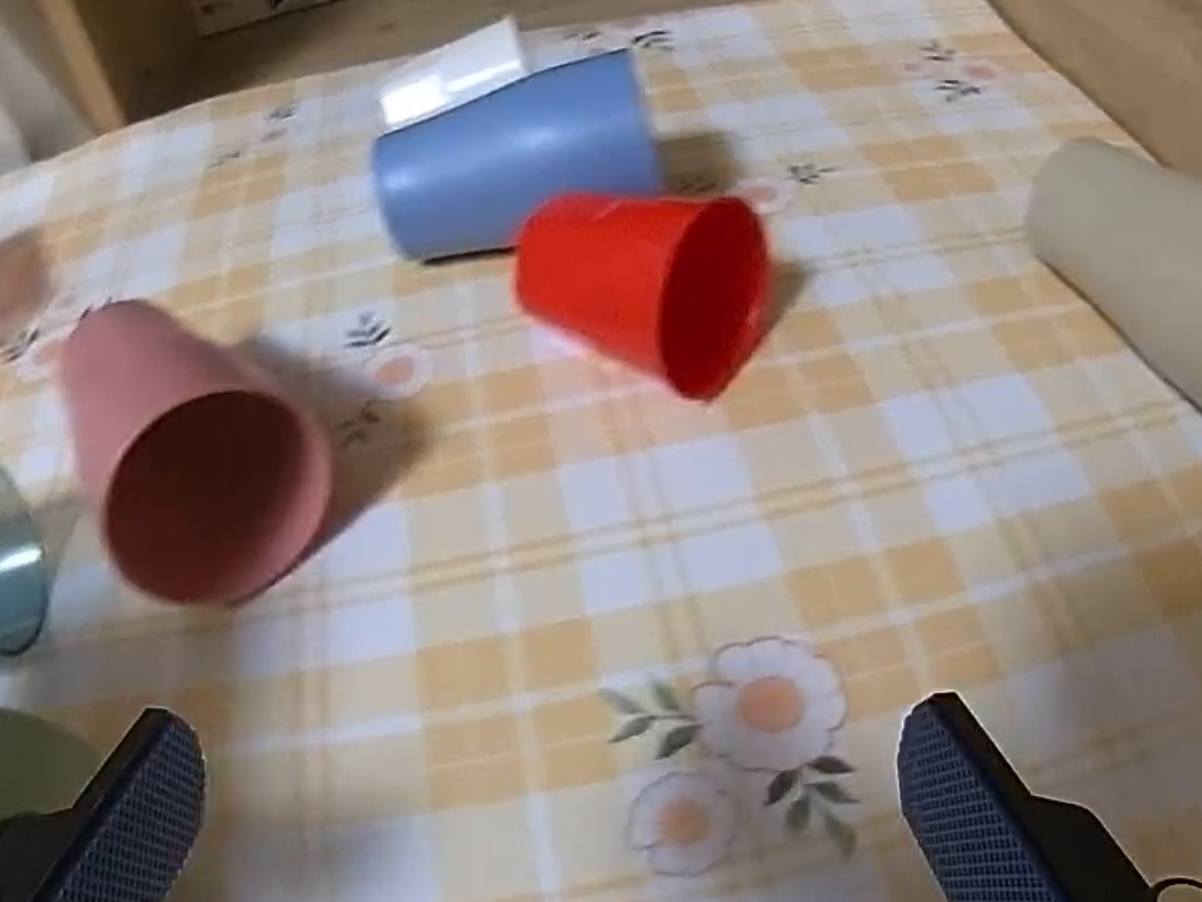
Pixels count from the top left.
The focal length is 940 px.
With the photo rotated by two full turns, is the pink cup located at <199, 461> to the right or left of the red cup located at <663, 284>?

left

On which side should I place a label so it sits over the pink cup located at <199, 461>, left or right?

left

